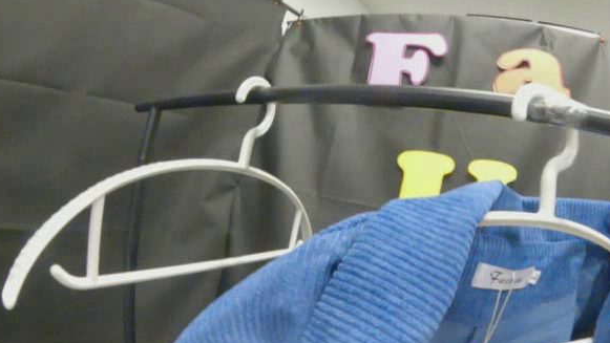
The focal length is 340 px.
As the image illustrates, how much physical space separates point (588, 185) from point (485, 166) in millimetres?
316

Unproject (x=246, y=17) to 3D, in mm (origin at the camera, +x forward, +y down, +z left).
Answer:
(1177, -699, 234)

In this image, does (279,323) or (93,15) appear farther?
(93,15)

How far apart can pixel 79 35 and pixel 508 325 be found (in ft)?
3.644

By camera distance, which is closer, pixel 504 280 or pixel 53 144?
pixel 504 280

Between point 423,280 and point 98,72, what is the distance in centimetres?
98.0

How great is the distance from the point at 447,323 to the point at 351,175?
0.853 m

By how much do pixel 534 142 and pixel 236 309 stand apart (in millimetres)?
967

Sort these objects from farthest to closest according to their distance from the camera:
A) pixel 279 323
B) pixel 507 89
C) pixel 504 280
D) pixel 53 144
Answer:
pixel 507 89 > pixel 53 144 > pixel 504 280 > pixel 279 323

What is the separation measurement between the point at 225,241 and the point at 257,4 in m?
1.072

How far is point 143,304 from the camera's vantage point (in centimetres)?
78.3

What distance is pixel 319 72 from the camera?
1.169 meters

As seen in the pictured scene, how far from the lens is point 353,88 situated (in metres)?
0.259

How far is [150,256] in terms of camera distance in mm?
832

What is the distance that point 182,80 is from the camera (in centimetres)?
96.6

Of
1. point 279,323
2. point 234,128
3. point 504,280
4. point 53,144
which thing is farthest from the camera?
point 234,128

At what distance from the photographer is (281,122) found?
43.95 inches

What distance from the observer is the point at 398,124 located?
1.012m

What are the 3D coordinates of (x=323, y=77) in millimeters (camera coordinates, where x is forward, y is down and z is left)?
(1157, -388, -64)

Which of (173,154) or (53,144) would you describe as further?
(173,154)

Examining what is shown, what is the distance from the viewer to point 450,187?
878mm

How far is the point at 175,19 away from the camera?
3.123 ft

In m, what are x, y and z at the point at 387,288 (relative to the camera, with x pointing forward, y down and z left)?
(0.103, 0.044, -0.028)
